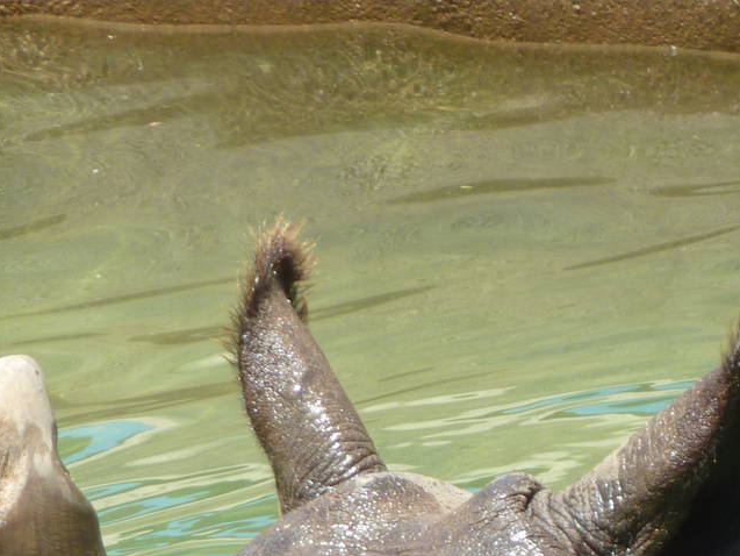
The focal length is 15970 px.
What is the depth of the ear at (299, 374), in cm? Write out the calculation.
Endpoints: (261, 236), (348, 478)
Real size ≈ 16.3 cm
Apparent size = √((348 - 261)² + (478 - 236)²) = 257 px
Distance from the camera = focal length × real size / apparent size = 15970 × 16.3 / 257 = 1012.9 cm
